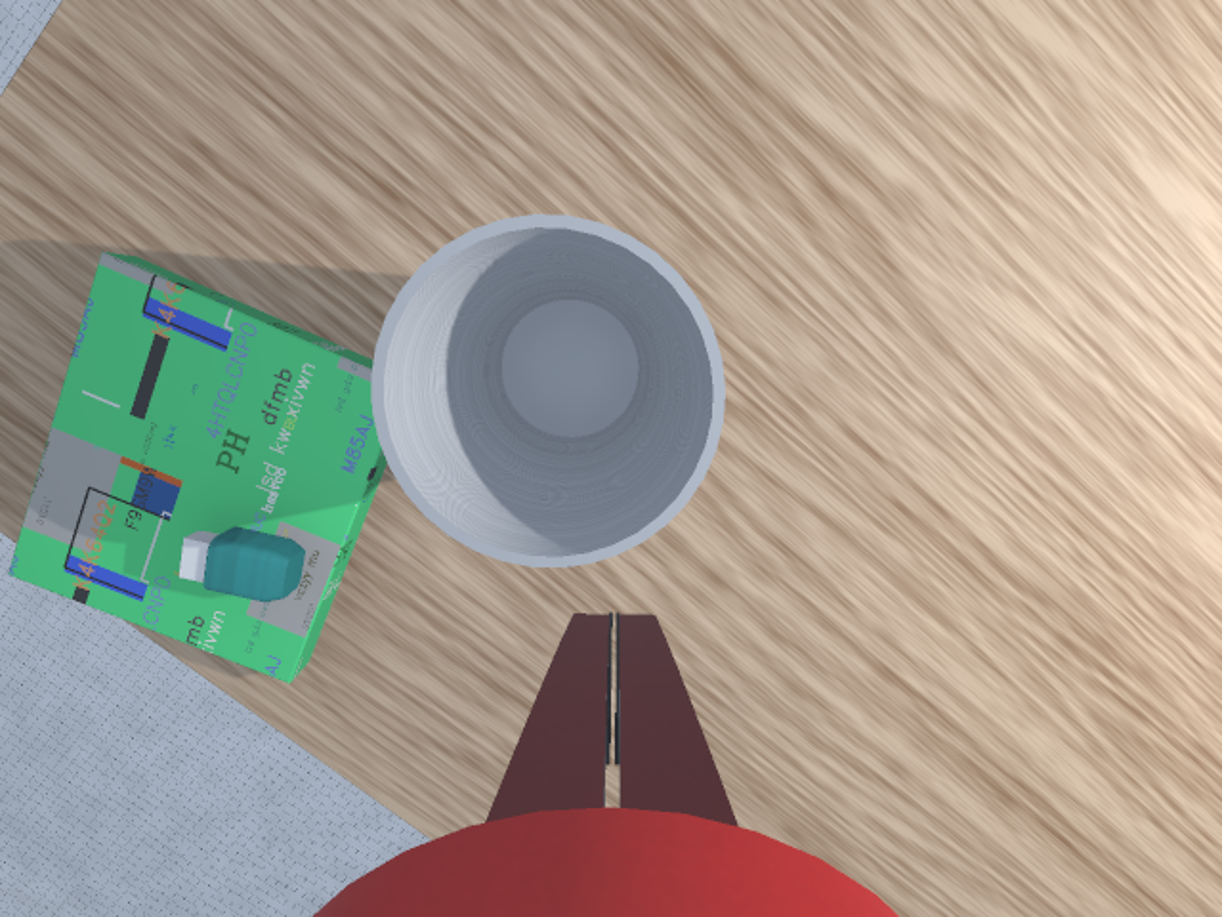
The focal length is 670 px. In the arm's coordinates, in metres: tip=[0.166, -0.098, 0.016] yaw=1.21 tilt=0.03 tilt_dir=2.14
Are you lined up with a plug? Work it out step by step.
Plug: at (243, 562)
Going straight down, the gripper lands at: (611, 549)
Error right in the picture ≈ -0.133 m
Error up in the picture ≈ -0.029 m
Picture right, in the arm's axes = (cos(yaw), sin(yaw)) = (cos(1.21), sin(1.21)) = (0.353, 0.936)
Picture up, in the arm's axes = (-sin(yaw), cos(yaw)) = (-0.936, 0.353)
Move = error right × picture right + error up × picture up = -0.133 × (0.353, 0.936) + (-0.029) × (-0.936, 0.353) = (-0.020, -0.135) m
Target = tip + move = (0.166, -0.098) + (-0.020, -0.135) = (0.146, -0.233) m
Distance to move = √((-0.020)² + (-0.135)²) = 0.136 m
Lined up (within 0.02 m)? 0.136 ≥ 0.02, so no
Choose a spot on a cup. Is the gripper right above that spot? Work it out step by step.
Cup: at (548, 390)
Going straight down, the gripper lands at: (611, 549)
Error right in the picture ≈ -0.024 m
Error up in the picture ≈ 0.030 m
Picture right, in the arm's axes = (cos(yaw), sin(yaw)) = (cos(1.21), sin(1.21)) = (0.353, 0.936)
Picture up, in the arm's axes = (-sin(yaw), cos(yaw)) = (-0.936, 0.353)
Move = error right × picture right + error up × picture up = -0.024 × (0.353, 0.936) + 0.030 × (-0.936, 0.353) = (-0.037, -0.012) m
Target = tip + move = (0.166, -0.098) + (-0.037, -0.012) = (0.129, -0.110) m
Distance to move = √((-0.037)² + (-0.012)²) = 0.039 m
Lined up (within 0.02 m)? 0.039 ≥ 0.02, so no
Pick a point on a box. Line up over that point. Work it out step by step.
Box: at (199, 453)
Going straight down, the gripper lands at: (611, 549)
Error right in the picture ≈ -0.158 m
Error up in the picture ≈ 0.007 m
Picture right, in the arm's axes = (cos(yaw), sin(yaw)) = (cos(1.21), sin(1.21)) = (0.353, 0.936)
Picture up, in the arm's axes = (-sin(yaw), cos(yaw)) = (-0.936, 0.353)
Move = error right × picture right + error up × picture up = -0.158 × (0.353, 0.936) + 0.007 × (-0.936, 0.353) = (-0.062, -0.145) m
Target = tip + move = (0.166, -0.098) + (-0.062, -0.145) = (0.104, -0.243) m
Distance to move = √((-0.062)² + (-0.145)²) = 0.158 m
Lined up to begin with (within 0.02 m)? 0.158 ≥ 0.02, so no
